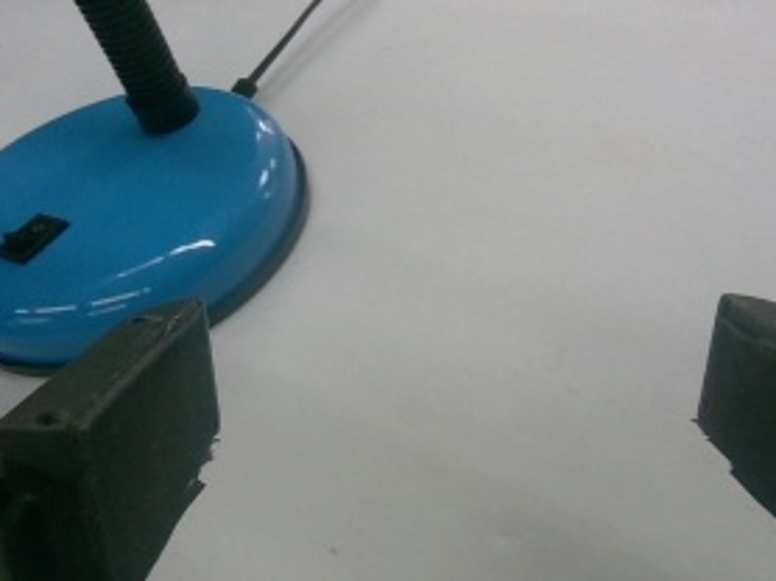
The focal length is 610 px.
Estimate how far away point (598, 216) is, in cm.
20.9
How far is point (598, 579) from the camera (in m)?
0.14
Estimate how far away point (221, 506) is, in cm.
16.0
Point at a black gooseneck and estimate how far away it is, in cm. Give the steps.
Location: (132, 65)
Edges: (114, 72), (166, 45)
Span in the image = √((166 − 114)² + (72 − 45)²) = 59 px
True span ≈ 2.1 cm
Distance = focal length × true span / span in the image = 610 × 2.1 / 59 = 21.7 cm
